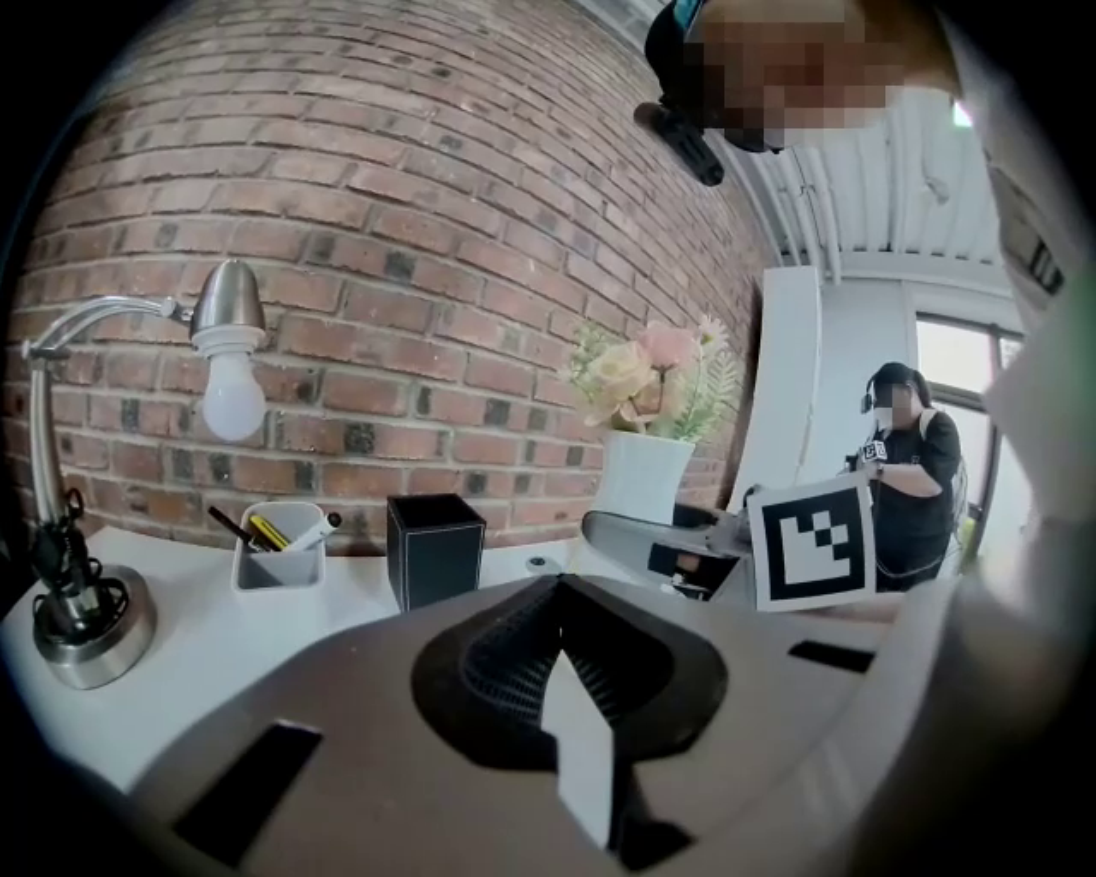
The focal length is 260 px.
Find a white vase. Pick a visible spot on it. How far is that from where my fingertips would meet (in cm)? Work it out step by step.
Where the fingertips would meet: pixel (569, 560), depth: about 11.0 cm
White vase: pixel (644, 466), depth: about 17.9 cm
Forward = object depth - fingertip depth = 17.9 - 11.0 = 6.9 cm
Right of the fingertips: about 5.9 cm
Down from the fingertips: about -3.5 cm
Total distance = sqrt(forward^2 + right^2 + down^2) = sqrt(6.9^2 + 5.9^2 + (-3.5)^2) = 9.7 cm
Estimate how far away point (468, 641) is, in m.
0.059
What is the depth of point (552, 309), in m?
0.416
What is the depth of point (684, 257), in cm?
60.8
